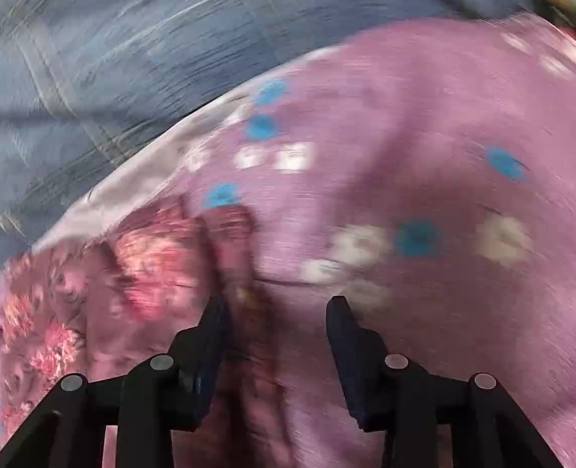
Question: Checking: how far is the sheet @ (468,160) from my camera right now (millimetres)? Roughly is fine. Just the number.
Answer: 149

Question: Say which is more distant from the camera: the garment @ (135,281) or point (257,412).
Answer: garment @ (135,281)

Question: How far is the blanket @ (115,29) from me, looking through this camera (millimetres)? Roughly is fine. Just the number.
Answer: 142

